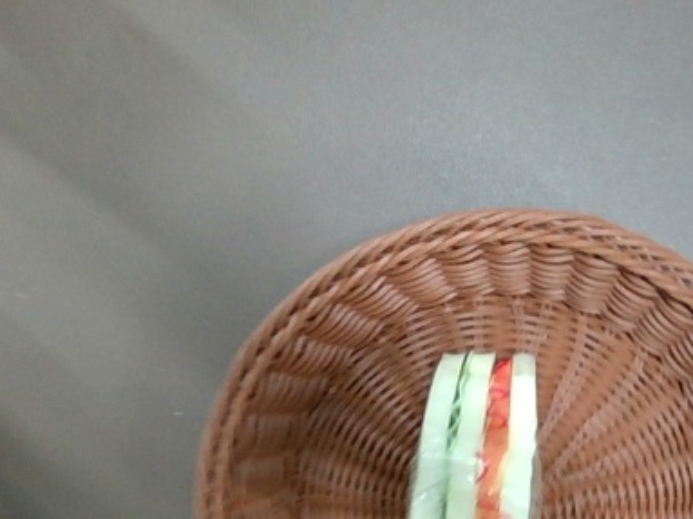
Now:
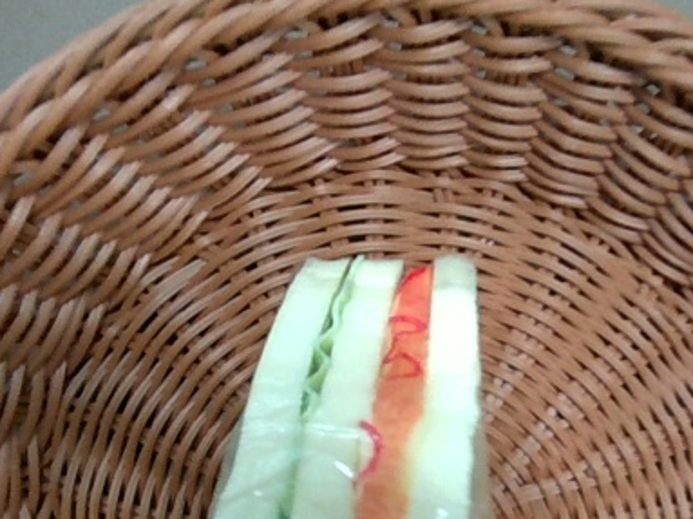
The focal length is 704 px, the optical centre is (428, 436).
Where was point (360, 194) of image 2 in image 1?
[470, 311]
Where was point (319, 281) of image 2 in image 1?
[450, 369]
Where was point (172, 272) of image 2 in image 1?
[364, 356]
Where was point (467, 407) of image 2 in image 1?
[530, 444]
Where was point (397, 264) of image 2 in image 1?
[492, 356]
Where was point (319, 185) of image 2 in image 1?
[446, 306]
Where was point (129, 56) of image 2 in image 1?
[359, 272]
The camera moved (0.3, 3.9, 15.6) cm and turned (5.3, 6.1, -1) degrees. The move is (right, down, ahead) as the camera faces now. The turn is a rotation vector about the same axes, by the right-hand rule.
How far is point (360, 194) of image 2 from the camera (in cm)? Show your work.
Same point in image 1: (470, 311)
Lens distortion: small
Corrected for the turn = (470, 311) rotated by (-5.3, -6.1, 1) degrees = (396, 377)
Shift in y = 377 − 194 = 183 px
Pixels from centre = 377 − 436 = -59 px
Depth = (focal length × move down − pixels from centre × move ahead) ÷ shift = (704 × 3.9 − (-59) × 15.6) ÷ 183 = (2745.6 − (-920.4)) ÷ 183 = 3666 ÷ 183 = 20.0 cm
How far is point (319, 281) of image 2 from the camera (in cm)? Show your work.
Same point in image 1: (450, 369)
Lens distortion: small
Corrected for the turn = (450, 369) rotated by (-5.3, -6.1, 1) degrees = (376, 434)
Shift in y = 434 − 281 = 153 px
Pixels from centre = 434 − 436 = -2 px
Depth = (focal length × move down − pixels from centre × move ahead) ÷ shift = (704 × 3.9 − (-2) × 15.6) ÷ 153 = (2745.6 − (-31.2)) ÷ 153 = 2776.8 ÷ 153 = 18.1 cm
